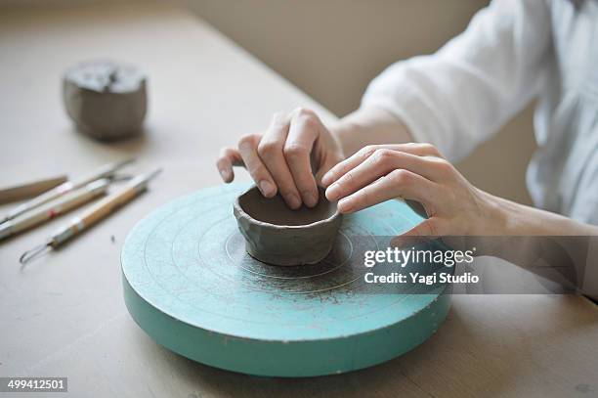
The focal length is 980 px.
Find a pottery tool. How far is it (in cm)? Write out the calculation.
Location: (268, 298)
Endpoints: (124, 269), (441, 322)
Size in pixels = √((441 - 124)² + (322 - 269)²) = 321 px
True size ≈ 21.9 cm
Distance from the camera = focal length × true size / size in pixels = 980 × 21.9 / 321 = 66.9 cm
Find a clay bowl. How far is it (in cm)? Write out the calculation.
Location: (286, 229)
Endpoints: (236, 219), (334, 238)
Size in pixels = √((334 - 236)² + (238 - 219)²) = 100 px
True size ≈ 7.2 cm
Distance from the camera = focal length × true size / size in pixels = 980 × 7.2 / 100 = 70.6 cm
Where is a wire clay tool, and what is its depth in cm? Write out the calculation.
Location: (93, 214)
Endpoints: (21, 262), (161, 170)
Size in pixels = √((161 - 21)² + (262 - 170)²) = 168 px
True size ≈ 14.3 cm
Distance from the camera = focal length × true size / size in pixels = 980 × 14.3 / 168 = 83.4 cm
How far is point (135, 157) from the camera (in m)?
0.963
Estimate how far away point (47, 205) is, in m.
0.850
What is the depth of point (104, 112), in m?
0.980
